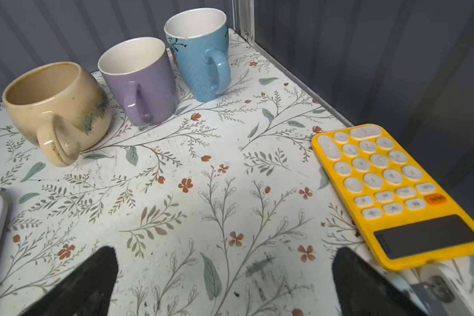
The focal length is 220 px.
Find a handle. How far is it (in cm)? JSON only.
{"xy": [61, 158], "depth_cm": 22.8}
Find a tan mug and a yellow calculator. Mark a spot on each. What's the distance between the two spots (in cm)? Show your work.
Tan mug: pixel (55, 100), depth ~ 23.6 cm
Yellow calculator: pixel (416, 228), depth ~ 18.0 cm
Offset across the image ~ 35.2 cm
Depth offset = 23.6 - 18.0 = 5.6 cm
Distance = sqrt(offset across the image**2 + depth offset**2) = sqrt(35.2**2 + 5.6**2) = 35.6 cm
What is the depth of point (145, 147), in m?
0.294
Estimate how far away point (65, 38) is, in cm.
42.1
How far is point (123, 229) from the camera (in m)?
0.224
